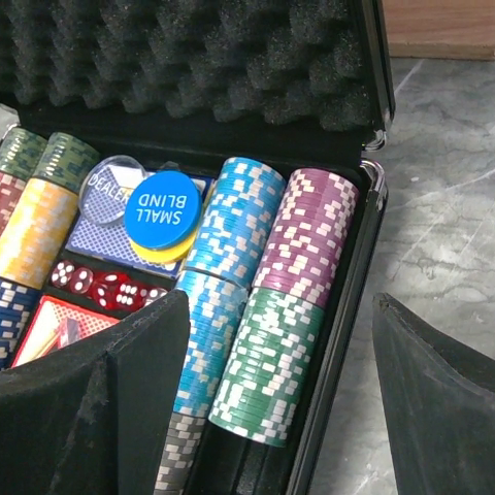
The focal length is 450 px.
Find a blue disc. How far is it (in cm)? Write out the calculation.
Location: (164, 205)
Edge pixels: (126, 228), (198, 193)
Apparent size = √((198 − 126)² + (228 − 193)²) = 80 px
Real size ≈ 4.9 cm
Distance = focal length × real size ÷ apparent size = 450 × 4.9 ÷ 80 = 27.6 cm
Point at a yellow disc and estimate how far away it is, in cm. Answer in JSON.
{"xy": [170, 255], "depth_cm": 26.0}
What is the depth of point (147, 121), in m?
0.29
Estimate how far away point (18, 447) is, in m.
0.06
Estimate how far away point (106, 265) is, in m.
0.28
